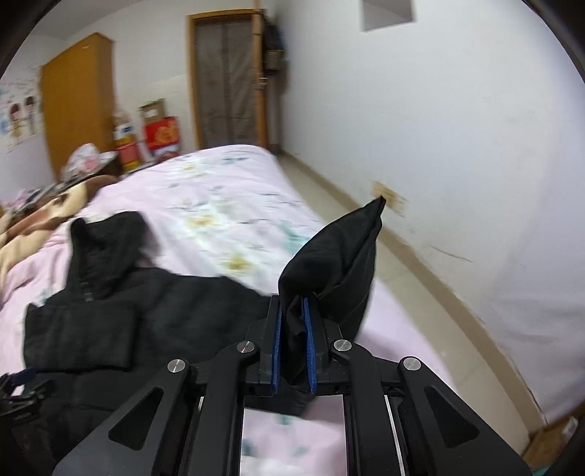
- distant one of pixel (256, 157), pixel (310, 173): Pixel (310, 173).
